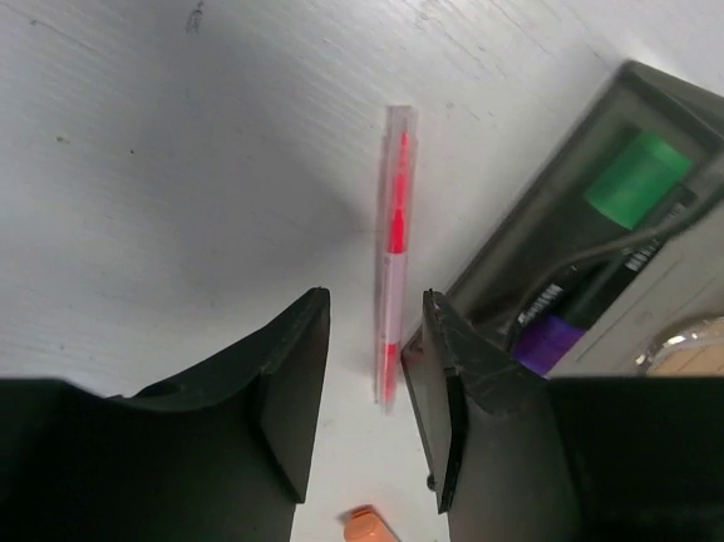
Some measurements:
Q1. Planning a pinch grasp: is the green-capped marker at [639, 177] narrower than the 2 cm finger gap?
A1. nope

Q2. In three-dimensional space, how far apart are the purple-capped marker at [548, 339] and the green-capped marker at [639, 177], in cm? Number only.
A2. 8.0

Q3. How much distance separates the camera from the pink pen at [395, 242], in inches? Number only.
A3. 7.3

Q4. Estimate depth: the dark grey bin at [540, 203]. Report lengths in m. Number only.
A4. 0.192

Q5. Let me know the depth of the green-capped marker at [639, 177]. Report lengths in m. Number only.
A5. 0.179

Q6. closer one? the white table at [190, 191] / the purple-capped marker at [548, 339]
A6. white table

